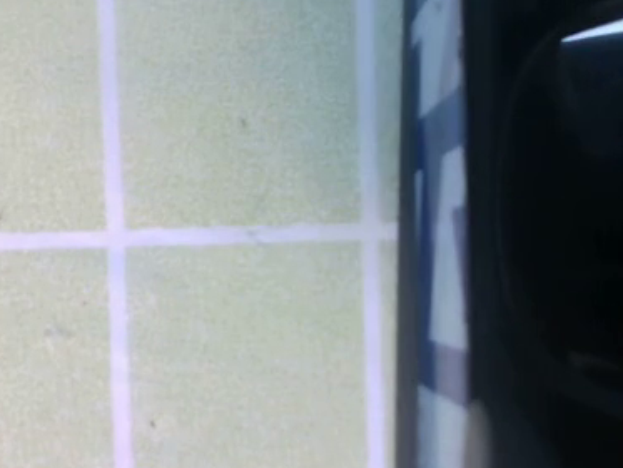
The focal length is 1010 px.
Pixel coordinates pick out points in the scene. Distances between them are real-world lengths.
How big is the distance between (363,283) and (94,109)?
0.05m

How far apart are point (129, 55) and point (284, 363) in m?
0.05

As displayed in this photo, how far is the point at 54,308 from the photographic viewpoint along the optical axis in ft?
0.52

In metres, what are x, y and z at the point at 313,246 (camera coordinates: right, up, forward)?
(0.000, -0.002, 0.161)

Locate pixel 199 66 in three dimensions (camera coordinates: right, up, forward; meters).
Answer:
(-0.018, 0.026, 0.161)

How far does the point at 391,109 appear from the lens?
0.16m

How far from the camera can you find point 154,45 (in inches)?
6.33

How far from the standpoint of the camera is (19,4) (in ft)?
0.53

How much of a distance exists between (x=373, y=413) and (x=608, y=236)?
0.04 metres

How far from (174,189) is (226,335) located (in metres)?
0.02

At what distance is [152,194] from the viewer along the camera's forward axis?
0.16 m

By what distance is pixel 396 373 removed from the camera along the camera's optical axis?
161mm

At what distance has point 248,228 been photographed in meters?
0.16

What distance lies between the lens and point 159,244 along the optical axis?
0.524 ft

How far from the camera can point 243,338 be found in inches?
6.28

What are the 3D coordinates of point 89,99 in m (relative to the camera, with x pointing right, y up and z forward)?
(-0.035, 0.021, 0.160)

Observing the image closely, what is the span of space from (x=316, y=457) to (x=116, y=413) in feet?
0.11
